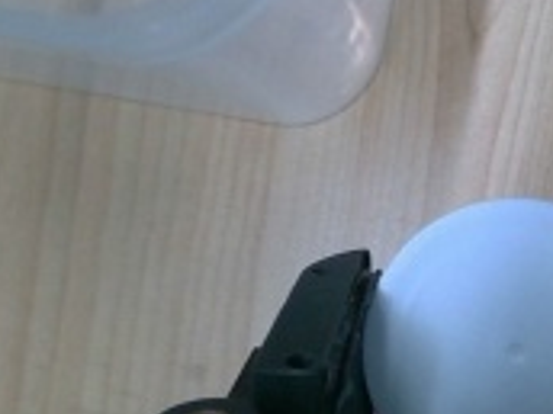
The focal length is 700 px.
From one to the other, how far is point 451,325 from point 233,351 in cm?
14.7

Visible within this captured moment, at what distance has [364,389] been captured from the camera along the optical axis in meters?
0.088

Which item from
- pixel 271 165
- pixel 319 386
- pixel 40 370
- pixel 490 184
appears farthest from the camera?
pixel 40 370

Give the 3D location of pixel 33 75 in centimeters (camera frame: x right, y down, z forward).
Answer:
(-7.5, -4.2, 25.2)

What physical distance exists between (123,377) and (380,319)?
165 mm

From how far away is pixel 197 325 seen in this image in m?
0.228

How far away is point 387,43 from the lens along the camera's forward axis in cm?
21.3

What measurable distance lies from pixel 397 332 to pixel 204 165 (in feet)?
0.497

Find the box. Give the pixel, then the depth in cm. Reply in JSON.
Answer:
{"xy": [300, 59], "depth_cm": 22.1}

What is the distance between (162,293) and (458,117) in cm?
10.8

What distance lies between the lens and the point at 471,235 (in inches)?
3.37

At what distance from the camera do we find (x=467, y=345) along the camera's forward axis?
0.271 feet

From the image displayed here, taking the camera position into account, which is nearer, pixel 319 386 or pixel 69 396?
pixel 319 386

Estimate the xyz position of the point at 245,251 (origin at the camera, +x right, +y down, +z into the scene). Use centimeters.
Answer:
(-0.8, 1.4, 22.4)

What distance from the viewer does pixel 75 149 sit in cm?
24.6

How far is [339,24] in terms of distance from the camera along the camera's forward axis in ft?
0.716

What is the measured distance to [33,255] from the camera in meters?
0.249

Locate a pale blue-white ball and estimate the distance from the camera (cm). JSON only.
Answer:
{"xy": [516, 348], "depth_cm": 8.1}

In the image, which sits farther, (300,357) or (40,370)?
(40,370)
